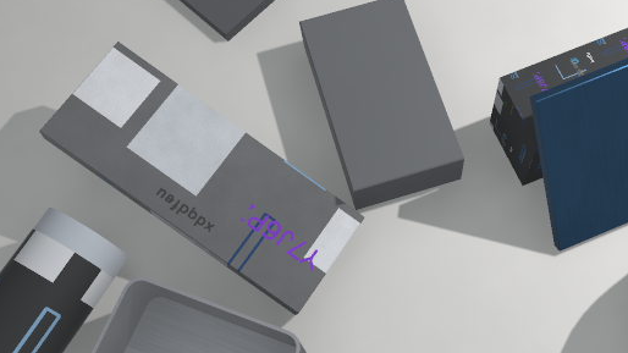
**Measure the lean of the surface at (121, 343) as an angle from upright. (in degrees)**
1

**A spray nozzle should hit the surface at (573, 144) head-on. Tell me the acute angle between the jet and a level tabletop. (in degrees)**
35

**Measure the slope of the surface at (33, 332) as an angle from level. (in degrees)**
43

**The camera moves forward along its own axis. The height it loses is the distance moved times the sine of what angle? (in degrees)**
67

